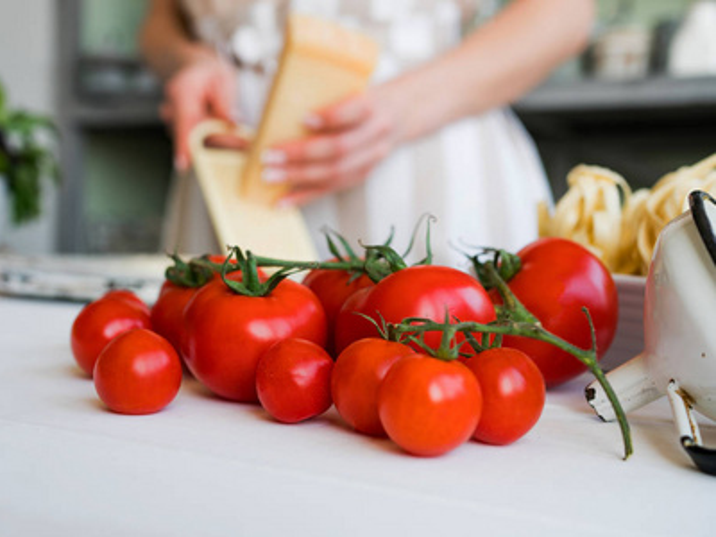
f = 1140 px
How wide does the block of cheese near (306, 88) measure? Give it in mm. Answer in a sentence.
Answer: The block of cheese near (306, 88) has a width of 59 mm.
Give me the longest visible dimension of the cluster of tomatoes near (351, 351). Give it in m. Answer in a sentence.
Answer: From one end to the other, the cluster of tomatoes near (351, 351) is roughly 0.256 m.
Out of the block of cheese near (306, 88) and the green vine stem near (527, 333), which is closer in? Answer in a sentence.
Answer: Looking at the block of cheese near (306, 88) and the green vine stem near (527, 333), what sits nearer the lens is the green vine stem.
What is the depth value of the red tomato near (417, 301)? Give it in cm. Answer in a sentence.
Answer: From the lens, the red tomato near (417, 301) is about 53.8 cm away.
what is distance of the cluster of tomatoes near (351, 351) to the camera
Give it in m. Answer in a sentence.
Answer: The cluster of tomatoes near (351, 351) lies at roughly 0.523 m from the camera.
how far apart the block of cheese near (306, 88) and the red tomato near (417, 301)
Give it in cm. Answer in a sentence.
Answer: Measured in 3D, the distance from the block of cheese near (306, 88) to the red tomato near (417, 301) is 55.8 cm.
